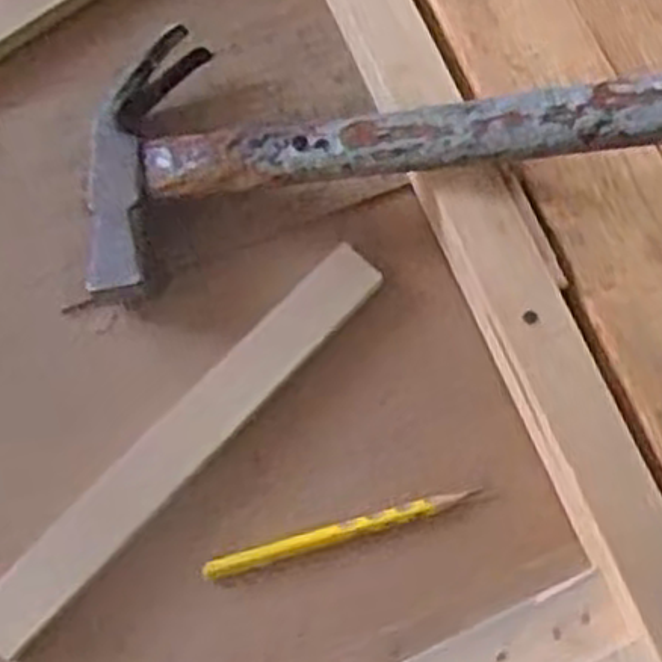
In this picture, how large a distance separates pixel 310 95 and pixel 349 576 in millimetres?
227

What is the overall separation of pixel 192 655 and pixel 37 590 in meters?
0.07

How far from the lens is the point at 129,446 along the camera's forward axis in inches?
18.56

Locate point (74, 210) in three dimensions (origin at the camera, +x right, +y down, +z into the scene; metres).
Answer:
(-0.115, -0.055, 0.499)

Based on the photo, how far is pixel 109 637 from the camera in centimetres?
46.3

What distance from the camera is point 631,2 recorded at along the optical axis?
53.0cm

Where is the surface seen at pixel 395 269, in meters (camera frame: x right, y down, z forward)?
(0.031, -0.029, 0.511)

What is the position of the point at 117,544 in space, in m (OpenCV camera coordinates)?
(-0.086, 0.086, 0.464)

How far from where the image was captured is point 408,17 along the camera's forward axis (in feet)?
1.69

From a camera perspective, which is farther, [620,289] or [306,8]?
[306,8]

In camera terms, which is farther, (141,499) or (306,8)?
(306,8)

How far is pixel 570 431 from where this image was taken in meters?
0.46

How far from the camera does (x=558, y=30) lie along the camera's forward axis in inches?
20.14

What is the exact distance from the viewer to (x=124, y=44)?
51.6 centimetres

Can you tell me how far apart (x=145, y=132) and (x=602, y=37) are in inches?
8.91

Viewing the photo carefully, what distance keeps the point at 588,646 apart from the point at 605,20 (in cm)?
29.5

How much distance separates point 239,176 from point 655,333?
0.20 m

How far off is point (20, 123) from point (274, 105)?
0.12m

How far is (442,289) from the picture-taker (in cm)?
51.0

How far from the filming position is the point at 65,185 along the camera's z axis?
50.1 centimetres
